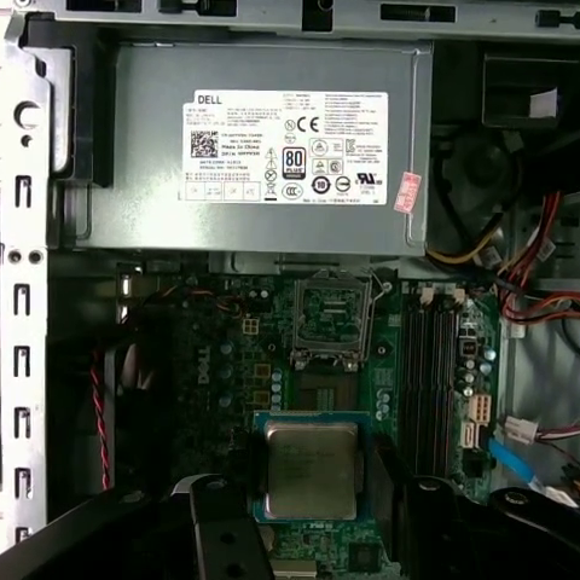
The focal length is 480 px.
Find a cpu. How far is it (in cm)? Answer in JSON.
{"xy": [311, 464], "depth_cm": 15.5}
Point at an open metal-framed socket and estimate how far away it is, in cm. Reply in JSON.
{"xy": [330, 322], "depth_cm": 32.6}
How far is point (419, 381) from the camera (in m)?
0.324
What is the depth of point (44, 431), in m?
0.170
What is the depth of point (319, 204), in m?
0.182
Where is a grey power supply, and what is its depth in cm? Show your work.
Pixel: (271, 144)
Opposite edges: (114, 141), (428, 151)
Apparent size = sqrt((428 - 114)^2 + (151 - 141)^2) = 314 px
Real size: about 11.9 cm
Distance = focal length * real size / apparent size = 480 * 11.9 / 314 = 18.2 cm
